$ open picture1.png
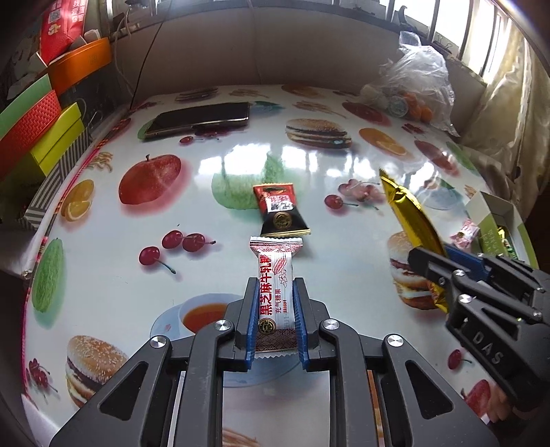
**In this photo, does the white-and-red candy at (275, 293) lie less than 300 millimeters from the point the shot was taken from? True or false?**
true

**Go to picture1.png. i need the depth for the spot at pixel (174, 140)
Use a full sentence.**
Looking through the camera, the spot at pixel (174, 140) is about 247 millimeters away.

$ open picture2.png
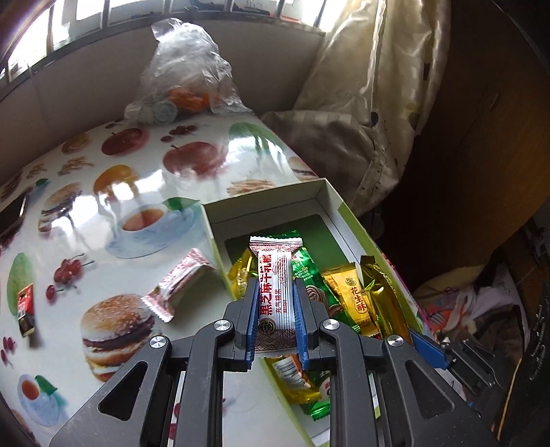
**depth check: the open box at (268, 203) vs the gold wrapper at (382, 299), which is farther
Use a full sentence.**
Between the open box at (268, 203) and the gold wrapper at (382, 299), the more distant from the lens is the open box.

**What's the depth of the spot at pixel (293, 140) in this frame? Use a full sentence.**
The camera sees the spot at pixel (293, 140) at a depth of 522 millimeters.

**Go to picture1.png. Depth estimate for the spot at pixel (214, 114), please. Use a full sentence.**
The scene depth at the spot at pixel (214, 114) is 272 millimeters.

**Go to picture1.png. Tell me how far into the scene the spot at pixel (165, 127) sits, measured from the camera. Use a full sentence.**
The spot at pixel (165, 127) lies at roughly 257 millimeters from the camera.

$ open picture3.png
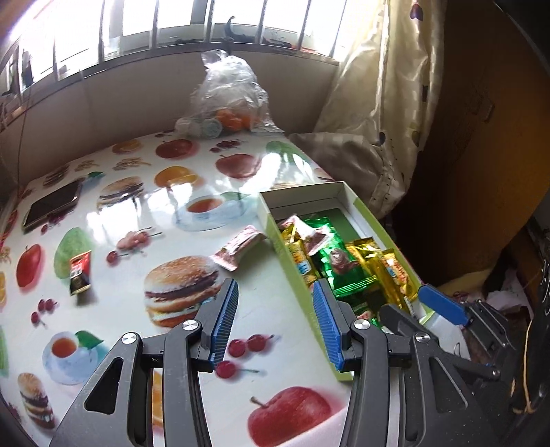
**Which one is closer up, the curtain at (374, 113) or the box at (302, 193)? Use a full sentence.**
Comparing the curtain at (374, 113) with the box at (302, 193), the nearer to the camera is the box.

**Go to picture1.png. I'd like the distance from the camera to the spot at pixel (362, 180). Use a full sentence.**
Measured from the camera, the spot at pixel (362, 180) is 215 millimeters away.

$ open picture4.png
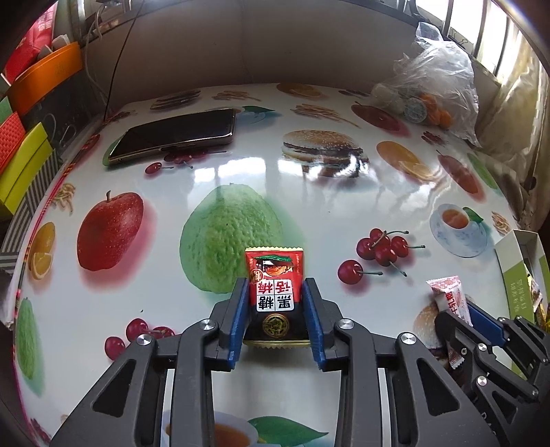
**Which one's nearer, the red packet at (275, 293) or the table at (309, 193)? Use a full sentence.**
From the camera's viewpoint, the closer of the red packet at (275, 293) and the table at (309, 193) is the red packet.

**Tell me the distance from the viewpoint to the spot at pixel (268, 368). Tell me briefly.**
The depth of the spot at pixel (268, 368) is 102 millimeters.

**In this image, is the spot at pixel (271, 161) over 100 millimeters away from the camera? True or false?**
true

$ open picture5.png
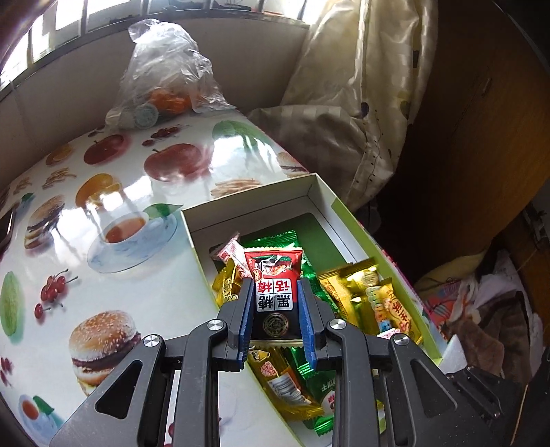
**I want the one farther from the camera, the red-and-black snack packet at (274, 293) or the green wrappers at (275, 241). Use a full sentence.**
Of the two, the red-and-black snack packet at (274, 293) and the green wrappers at (275, 241), the farther is the green wrappers.

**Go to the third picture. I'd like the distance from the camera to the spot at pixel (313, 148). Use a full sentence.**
The estimated depth of the spot at pixel (313, 148) from the camera is 616 millimeters.

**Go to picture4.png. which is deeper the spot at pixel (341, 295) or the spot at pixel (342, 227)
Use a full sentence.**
Between the spot at pixel (341, 295) and the spot at pixel (342, 227), the object deeper in the scene is the spot at pixel (342, 227).

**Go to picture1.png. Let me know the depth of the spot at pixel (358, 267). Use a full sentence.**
Along the camera's viewing axis, the spot at pixel (358, 267) is 158 millimeters out.

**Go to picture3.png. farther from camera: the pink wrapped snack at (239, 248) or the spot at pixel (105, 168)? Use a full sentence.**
Of the pink wrapped snack at (239, 248) and the spot at pixel (105, 168), the more distant from the viewpoint is the spot at pixel (105, 168).

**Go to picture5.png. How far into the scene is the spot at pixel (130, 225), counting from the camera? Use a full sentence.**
From the lens, the spot at pixel (130, 225) is about 188 millimeters away.

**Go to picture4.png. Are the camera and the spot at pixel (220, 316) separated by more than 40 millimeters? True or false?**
true

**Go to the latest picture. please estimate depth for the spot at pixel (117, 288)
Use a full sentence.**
The spot at pixel (117, 288) appears at a camera distance of 150 millimeters.

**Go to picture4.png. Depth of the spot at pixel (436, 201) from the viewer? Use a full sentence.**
In camera coordinates, the spot at pixel (436, 201) has a depth of 176 millimeters.

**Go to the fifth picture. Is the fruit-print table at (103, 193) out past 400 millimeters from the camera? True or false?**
false

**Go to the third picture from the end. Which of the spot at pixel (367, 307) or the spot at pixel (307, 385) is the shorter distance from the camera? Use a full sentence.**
Of the two, the spot at pixel (367, 307) and the spot at pixel (307, 385), the one nearest the camera is the spot at pixel (307, 385).

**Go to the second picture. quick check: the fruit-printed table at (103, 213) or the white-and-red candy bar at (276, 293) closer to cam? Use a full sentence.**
In the depth comparison of the fruit-printed table at (103, 213) and the white-and-red candy bar at (276, 293), the closer one is the white-and-red candy bar.

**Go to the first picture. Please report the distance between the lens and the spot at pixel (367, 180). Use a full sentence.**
The range from the camera to the spot at pixel (367, 180) is 216 millimeters.

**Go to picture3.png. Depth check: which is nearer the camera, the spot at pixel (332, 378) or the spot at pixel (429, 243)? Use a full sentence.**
Comparing the spot at pixel (332, 378) and the spot at pixel (429, 243), the smaller distance from the camera belongs to the spot at pixel (332, 378).

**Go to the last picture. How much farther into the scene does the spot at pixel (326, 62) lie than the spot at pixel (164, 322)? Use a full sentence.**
The spot at pixel (326, 62) is farther from the camera than the spot at pixel (164, 322) by 290 millimeters.

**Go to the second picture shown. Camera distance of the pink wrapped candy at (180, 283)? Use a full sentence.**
In camera coordinates, the pink wrapped candy at (180, 283) has a depth of 161 millimeters.

